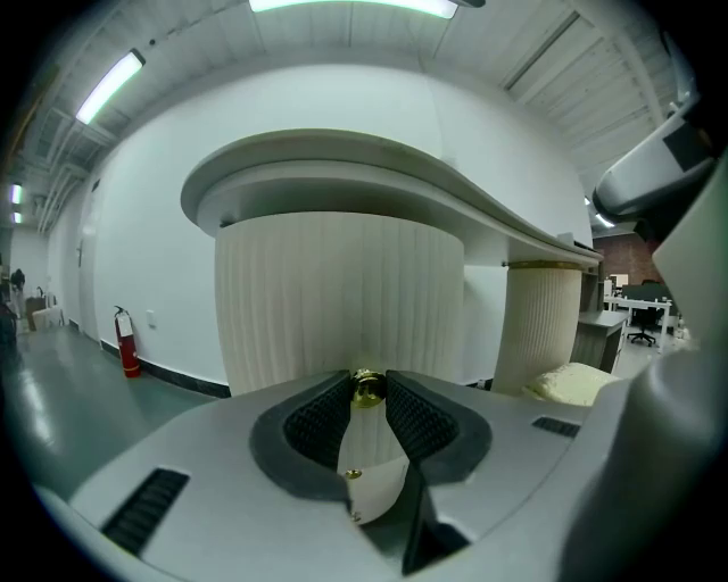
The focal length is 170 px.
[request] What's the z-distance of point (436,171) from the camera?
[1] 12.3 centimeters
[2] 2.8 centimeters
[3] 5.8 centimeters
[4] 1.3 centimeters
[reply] 1
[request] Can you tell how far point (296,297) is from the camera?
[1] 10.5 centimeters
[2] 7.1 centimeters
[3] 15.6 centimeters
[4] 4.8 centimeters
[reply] 1
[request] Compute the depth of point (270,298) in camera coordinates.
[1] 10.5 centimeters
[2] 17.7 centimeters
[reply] 1
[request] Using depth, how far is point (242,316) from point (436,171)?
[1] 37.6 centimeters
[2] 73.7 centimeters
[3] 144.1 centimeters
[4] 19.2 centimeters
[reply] 4
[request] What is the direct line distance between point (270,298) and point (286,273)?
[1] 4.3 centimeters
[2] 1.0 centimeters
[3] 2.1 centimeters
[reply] 3
